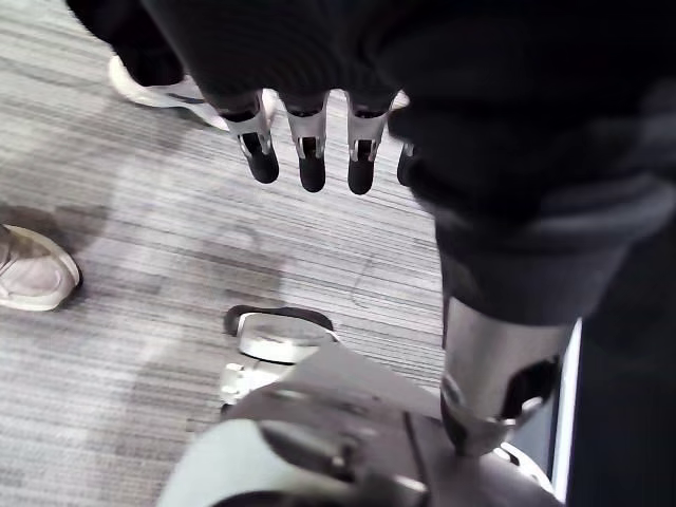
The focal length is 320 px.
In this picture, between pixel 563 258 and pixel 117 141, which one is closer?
pixel 563 258

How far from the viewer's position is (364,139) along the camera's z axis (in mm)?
155

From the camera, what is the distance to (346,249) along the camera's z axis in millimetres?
615

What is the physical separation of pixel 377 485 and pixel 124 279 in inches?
22.19

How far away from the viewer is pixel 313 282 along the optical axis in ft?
1.932

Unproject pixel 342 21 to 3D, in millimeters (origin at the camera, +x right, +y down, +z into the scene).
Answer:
(-1, -44, 59)

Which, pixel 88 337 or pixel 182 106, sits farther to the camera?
pixel 182 106

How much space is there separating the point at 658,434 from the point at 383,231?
570 mm

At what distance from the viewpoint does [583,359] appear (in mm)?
517

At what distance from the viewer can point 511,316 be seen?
7.4 cm

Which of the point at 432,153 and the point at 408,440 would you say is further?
the point at 408,440

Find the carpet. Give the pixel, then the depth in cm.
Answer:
[127, 243], 53.4 cm

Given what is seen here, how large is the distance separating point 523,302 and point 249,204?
22.63 inches

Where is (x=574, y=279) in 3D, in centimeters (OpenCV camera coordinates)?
(4.6, 0.3, 6.5)

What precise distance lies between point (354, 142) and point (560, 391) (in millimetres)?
533

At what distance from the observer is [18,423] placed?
46.2 cm

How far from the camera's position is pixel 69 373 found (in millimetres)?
486

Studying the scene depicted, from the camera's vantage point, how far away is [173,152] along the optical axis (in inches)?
22.70
